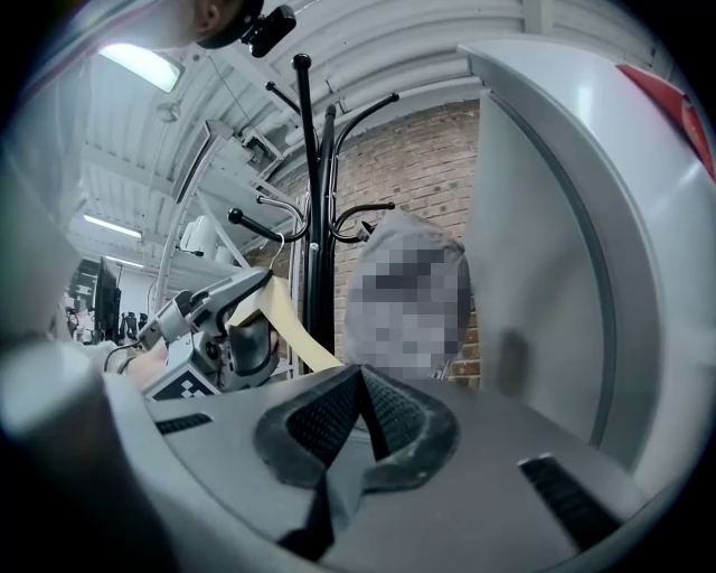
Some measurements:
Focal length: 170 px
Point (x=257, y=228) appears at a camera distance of 0.218 m.
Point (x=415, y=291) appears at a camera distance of 0.150 m.
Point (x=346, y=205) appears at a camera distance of 0.954 m.
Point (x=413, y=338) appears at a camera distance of 0.147 m.
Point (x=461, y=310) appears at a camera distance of 0.144 m.
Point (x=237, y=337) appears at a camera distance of 0.175 m.
